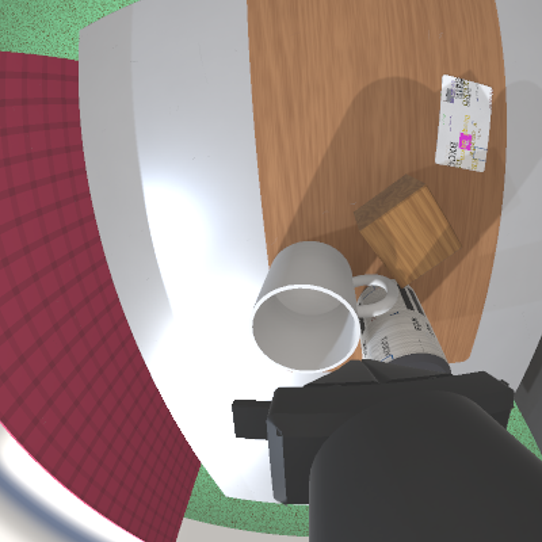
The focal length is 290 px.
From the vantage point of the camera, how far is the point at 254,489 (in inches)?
22.15

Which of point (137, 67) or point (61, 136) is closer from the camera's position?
point (137, 67)

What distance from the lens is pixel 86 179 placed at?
40.1cm

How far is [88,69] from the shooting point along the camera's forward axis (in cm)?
23.7

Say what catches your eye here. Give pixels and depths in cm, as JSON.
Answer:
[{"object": "can", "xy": [400, 332], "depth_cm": 20.1}, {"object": "mug", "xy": [310, 315], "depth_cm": 31.1}, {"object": "card", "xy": [464, 123], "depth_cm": 20.1}, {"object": "cube", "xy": [407, 229], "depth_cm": 19.7}]

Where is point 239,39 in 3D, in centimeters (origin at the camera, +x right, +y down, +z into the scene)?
(-3.6, -20.7, 20.8)

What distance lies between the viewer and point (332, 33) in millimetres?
192

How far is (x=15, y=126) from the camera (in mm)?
248

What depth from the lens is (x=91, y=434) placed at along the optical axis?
14.71 inches

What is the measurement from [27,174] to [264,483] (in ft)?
2.313

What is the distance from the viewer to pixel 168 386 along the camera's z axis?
422mm

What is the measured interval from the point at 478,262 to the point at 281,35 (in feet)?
0.974

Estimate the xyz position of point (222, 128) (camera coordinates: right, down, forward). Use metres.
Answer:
(-0.047, -0.130, 0.248)

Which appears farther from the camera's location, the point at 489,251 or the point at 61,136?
the point at 61,136

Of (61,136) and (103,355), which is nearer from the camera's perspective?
(61,136)

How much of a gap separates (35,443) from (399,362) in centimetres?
45.4

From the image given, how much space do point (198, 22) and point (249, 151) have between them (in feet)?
0.476

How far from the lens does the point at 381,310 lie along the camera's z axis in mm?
212
